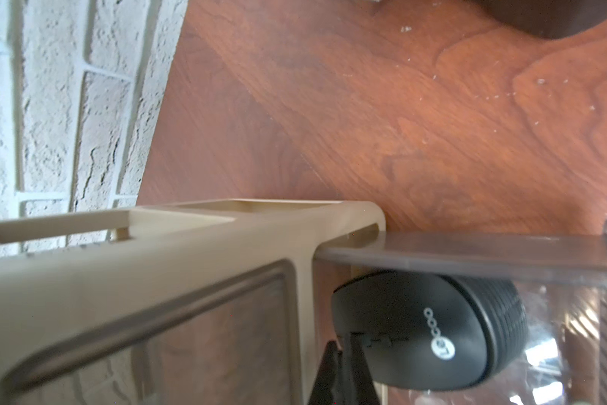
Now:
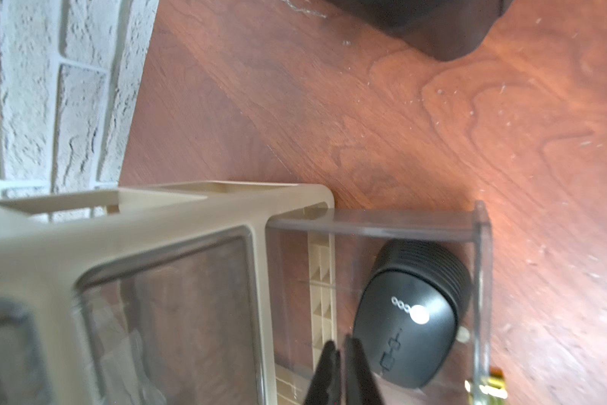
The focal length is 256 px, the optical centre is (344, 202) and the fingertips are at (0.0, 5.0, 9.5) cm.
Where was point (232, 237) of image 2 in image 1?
[270, 276]
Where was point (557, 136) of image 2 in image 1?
out of view
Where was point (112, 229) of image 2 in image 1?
[80, 276]
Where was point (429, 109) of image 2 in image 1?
[524, 105]
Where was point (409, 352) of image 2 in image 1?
out of view
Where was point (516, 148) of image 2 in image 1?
out of view
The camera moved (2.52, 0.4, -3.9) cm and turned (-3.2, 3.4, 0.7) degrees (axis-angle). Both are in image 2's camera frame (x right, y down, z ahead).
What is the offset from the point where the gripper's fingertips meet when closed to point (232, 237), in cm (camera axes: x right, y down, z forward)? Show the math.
Match in image 1: (270, 276)
Lens distortion: small
Without the rotation = (270, 276) rotated by (3.2, -3.4, -0.7) degrees = (255, 263)
Shift in y = 263 − 237 = 26 px
Pixels from centre = 263 − 202 = 61 px
Depth = (focal length × move down − pixels from centre × move ahead) / shift = (256 × 0.4 − 61 × (-3.9)) / 26 = (102.4 − (-237.9)) / 26 = 340.3 / 26 = 13.1 cm
Right of the camera = (x − centre x) × depth / focal length = (232 − 344) × 13.1 / 256 = -5.7 cm
Down from the camera = (y − centre y) × depth / focal length = (237 − 202) × 13.1 / 256 = 1.8 cm
From the fingertips = (right, down, depth) − fingertips = (-5.7, 1.8, 13.1) − (0.0, 5.0, 9.5) = (-5.7, -3.2, 3.6) cm
Between the fingers? no
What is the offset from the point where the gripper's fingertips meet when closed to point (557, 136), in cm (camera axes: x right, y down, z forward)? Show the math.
Match in image 1: out of view, so can't triangulate
Depth by eye ≈ 13.9 cm
Right of the camera ≈ 11.6 cm
Down from the camera ≈ -3.4 cm
From the fingertips = (right, down, depth) − fingertips = (11.6, -3.4, 13.9) − (0.0, 5.0, 9.5) = (11.6, -8.4, 4.4) cm
Between the fingers? no
